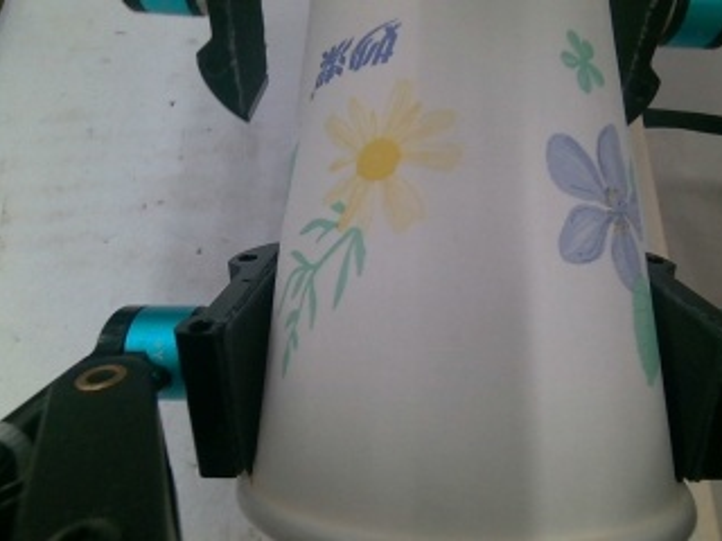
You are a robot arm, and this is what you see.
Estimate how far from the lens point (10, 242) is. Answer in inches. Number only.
8.1

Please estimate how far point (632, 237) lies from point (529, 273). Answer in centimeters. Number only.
2.0

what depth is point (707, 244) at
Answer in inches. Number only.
12.9

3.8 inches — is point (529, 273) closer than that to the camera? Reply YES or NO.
YES.

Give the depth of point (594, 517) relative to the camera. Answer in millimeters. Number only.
55

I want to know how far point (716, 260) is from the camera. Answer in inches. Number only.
12.8

